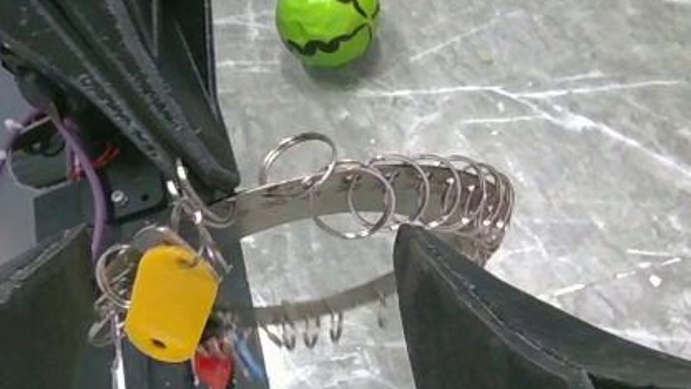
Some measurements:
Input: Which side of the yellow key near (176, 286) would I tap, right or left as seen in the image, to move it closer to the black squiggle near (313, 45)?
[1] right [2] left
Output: 2
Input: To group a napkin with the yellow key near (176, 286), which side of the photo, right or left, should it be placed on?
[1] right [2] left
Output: 2
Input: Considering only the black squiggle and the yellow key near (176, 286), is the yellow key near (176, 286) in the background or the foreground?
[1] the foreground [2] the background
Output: 1
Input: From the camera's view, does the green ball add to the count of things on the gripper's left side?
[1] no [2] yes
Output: 1
